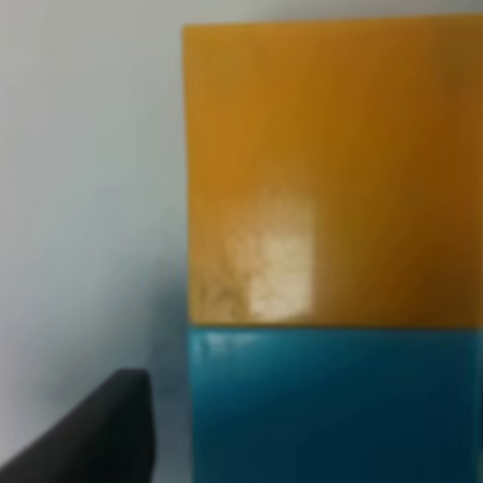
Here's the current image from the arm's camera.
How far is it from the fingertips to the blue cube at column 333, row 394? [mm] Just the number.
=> 27
